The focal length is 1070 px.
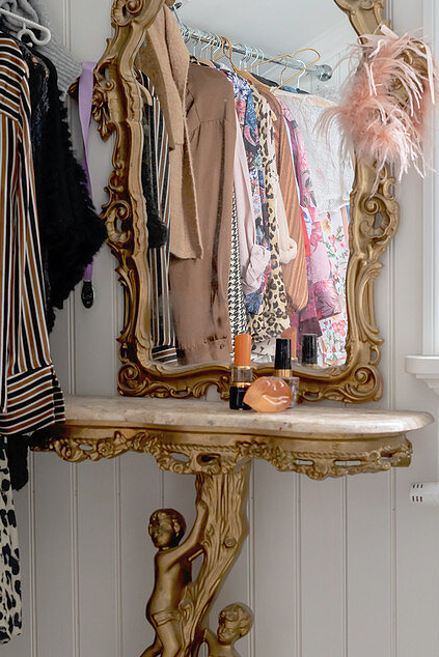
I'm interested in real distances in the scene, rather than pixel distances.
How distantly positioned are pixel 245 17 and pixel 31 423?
102 centimetres

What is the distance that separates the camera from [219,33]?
2433 mm

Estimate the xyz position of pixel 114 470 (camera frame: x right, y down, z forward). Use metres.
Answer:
(-0.25, 0.34, 2.53)

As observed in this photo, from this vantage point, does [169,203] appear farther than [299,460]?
Yes

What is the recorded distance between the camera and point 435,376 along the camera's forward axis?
7.40ft

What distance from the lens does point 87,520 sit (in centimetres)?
255

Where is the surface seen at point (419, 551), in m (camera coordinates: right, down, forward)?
(0.44, 0.49, 2.35)

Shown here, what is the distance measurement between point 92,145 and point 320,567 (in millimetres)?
1121

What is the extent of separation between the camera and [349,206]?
7.75ft

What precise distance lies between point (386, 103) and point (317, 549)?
99 centimetres

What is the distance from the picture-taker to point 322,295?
7.80 ft

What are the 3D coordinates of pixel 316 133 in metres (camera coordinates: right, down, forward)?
(0.21, -0.43, 2.37)

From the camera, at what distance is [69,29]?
2.57 m

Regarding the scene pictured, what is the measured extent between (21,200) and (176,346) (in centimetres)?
51

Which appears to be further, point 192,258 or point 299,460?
point 192,258

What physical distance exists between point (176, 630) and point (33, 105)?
3.93 ft

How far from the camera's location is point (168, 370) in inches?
97.6

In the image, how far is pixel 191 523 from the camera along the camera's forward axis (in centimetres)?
249

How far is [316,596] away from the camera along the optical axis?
2.41m

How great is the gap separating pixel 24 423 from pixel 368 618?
0.88m
